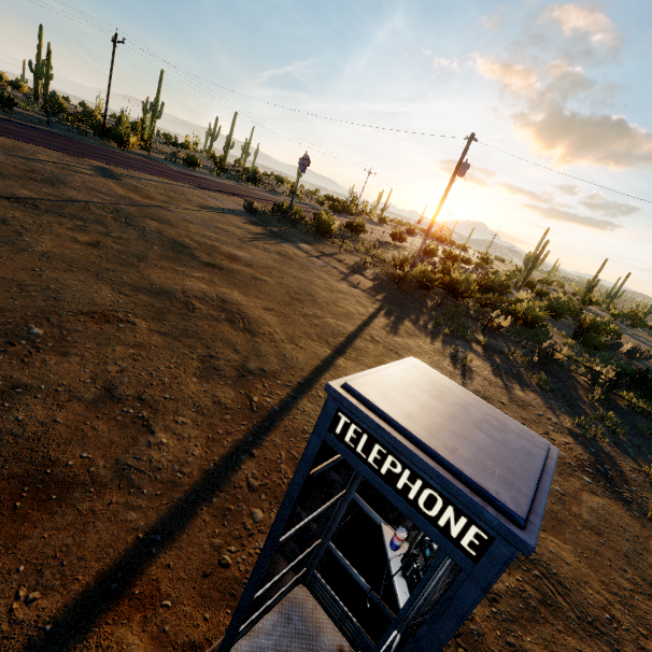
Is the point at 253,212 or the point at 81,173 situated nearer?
the point at 81,173

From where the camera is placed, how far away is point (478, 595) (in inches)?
54.3

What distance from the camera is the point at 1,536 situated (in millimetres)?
2992

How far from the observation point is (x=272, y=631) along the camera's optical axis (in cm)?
294

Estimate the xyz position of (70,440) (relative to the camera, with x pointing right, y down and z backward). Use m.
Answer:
(-2.95, 1.32, -4.01)

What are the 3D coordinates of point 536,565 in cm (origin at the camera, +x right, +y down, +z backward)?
(291, 330, -484)

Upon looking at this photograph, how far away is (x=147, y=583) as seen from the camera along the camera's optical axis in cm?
305

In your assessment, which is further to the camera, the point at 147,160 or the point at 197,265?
the point at 147,160

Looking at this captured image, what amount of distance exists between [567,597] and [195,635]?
464cm

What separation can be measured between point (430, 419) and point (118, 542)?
3.29 m

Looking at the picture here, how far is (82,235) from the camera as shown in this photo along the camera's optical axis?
9.54m

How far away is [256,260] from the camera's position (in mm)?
13158

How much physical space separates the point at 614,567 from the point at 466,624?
3386 mm

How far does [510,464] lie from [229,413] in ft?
14.6

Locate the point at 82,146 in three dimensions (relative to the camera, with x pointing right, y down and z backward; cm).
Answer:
(-1586, -1169, -2212)

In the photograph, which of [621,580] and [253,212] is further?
[253,212]

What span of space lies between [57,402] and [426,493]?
4.81 meters

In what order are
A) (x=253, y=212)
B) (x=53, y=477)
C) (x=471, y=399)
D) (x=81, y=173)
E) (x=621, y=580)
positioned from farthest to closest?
1. (x=253, y=212)
2. (x=81, y=173)
3. (x=621, y=580)
4. (x=53, y=477)
5. (x=471, y=399)

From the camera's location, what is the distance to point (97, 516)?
11.2 ft

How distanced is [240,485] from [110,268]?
6754 mm

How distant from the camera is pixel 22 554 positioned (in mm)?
2931

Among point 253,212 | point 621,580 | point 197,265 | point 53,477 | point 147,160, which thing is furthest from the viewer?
point 147,160

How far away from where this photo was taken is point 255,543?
3695 mm
